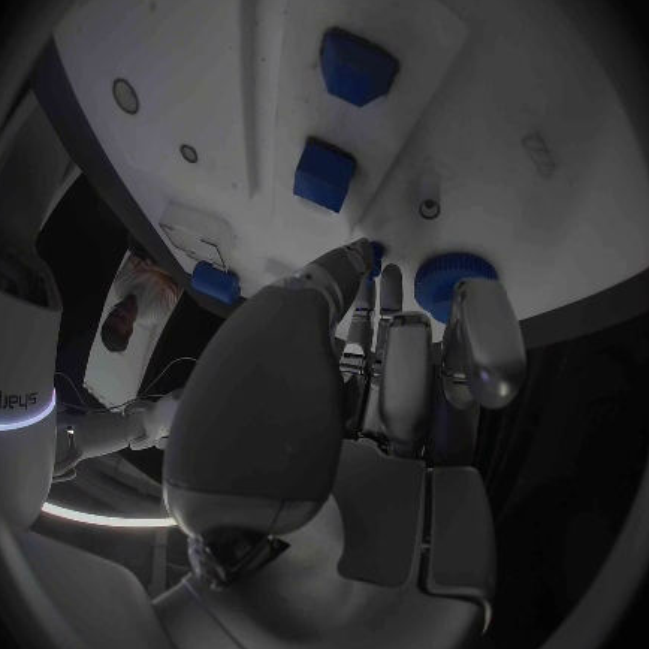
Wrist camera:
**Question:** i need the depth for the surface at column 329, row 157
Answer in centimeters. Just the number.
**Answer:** 7.1

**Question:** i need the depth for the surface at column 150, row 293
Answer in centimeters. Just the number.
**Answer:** 95.3

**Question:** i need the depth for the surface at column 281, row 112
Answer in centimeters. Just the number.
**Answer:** 6.1

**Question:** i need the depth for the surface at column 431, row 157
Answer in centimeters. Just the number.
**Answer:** 6.6

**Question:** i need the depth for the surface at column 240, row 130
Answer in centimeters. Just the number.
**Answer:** 7.1

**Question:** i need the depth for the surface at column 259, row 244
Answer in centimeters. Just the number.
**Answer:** 17.0

